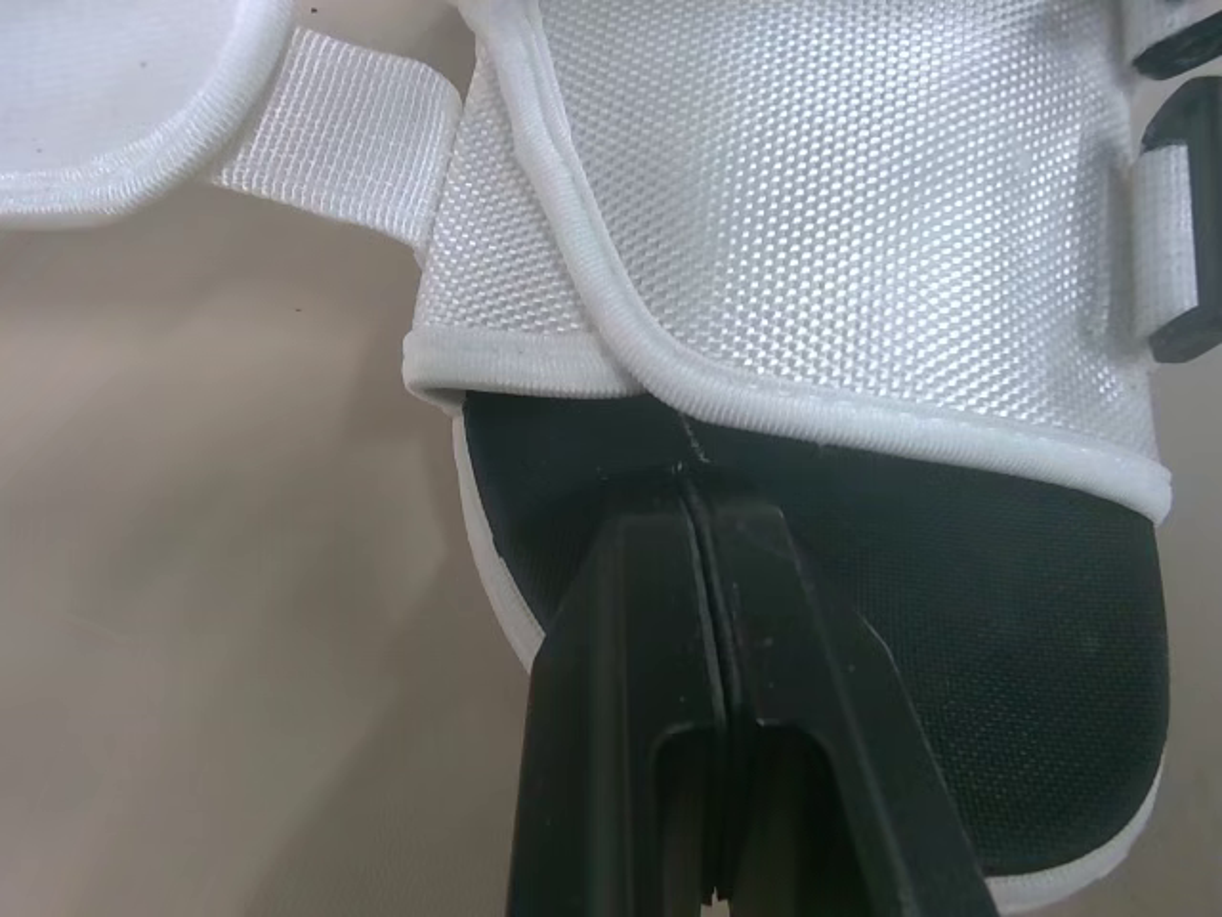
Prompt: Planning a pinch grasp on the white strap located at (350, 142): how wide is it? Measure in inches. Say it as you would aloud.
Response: One inch

